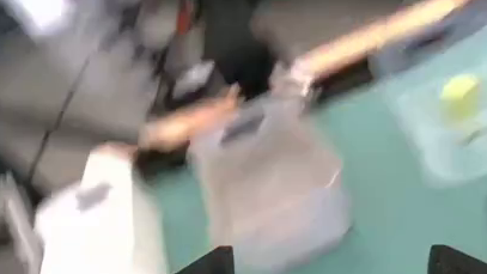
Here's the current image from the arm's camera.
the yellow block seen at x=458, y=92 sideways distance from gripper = right: 15.1cm
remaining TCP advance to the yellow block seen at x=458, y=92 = 29.3cm
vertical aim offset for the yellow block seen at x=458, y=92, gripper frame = up: 1.6cm
